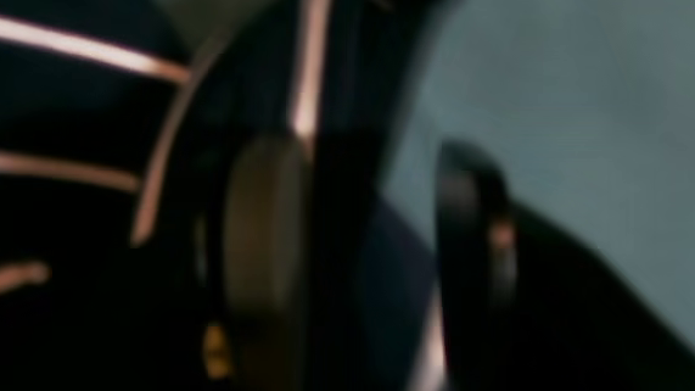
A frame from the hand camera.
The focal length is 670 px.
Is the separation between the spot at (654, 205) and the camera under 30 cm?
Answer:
yes
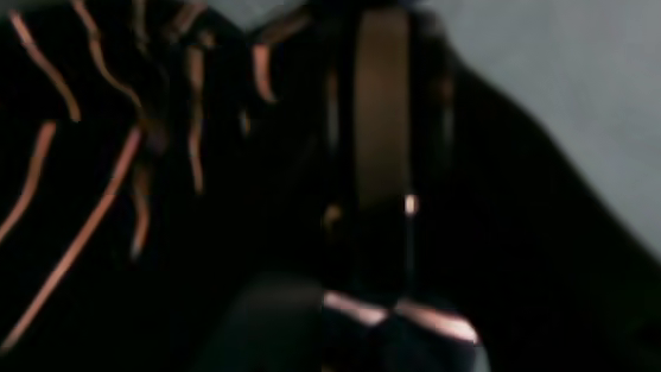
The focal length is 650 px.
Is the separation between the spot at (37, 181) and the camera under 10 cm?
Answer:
no
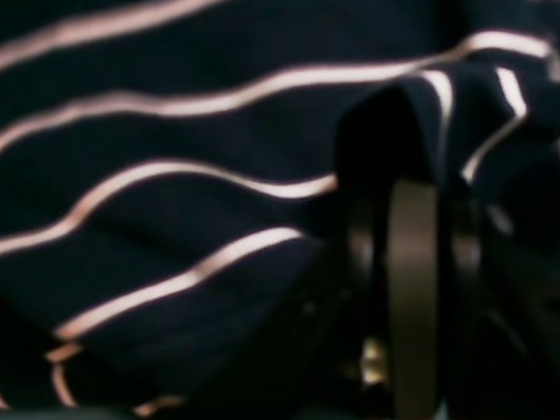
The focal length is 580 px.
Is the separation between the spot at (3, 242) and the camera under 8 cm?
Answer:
no
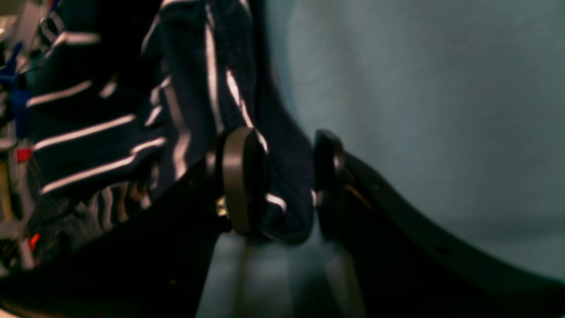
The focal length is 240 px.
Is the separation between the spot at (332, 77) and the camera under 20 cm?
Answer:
yes
